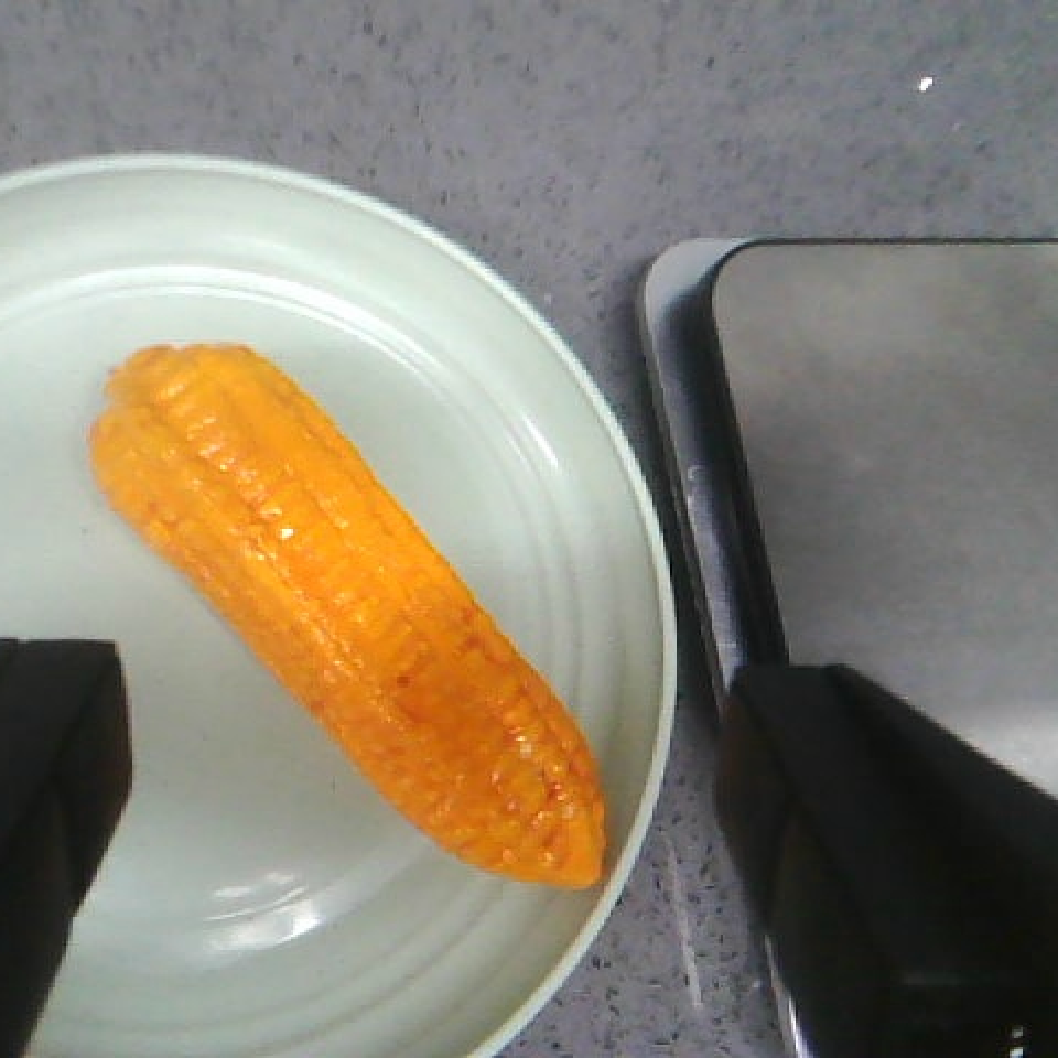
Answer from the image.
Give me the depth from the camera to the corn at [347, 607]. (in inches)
8.1in
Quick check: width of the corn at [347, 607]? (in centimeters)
4.0cm
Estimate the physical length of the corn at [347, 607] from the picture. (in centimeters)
13.7cm
